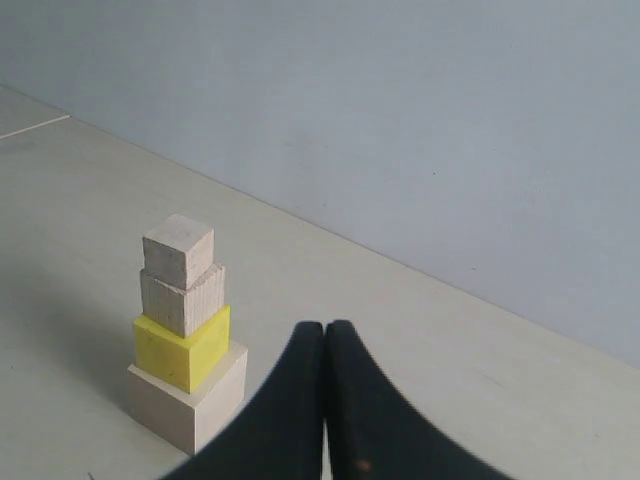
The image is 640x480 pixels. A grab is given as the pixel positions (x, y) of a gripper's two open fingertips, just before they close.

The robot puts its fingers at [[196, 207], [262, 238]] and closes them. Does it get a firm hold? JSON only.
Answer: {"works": false, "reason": "misses"}

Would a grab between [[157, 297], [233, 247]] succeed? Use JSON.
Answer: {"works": true}

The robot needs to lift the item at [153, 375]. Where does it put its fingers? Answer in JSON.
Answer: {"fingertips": [[130, 263], [226, 258]]}

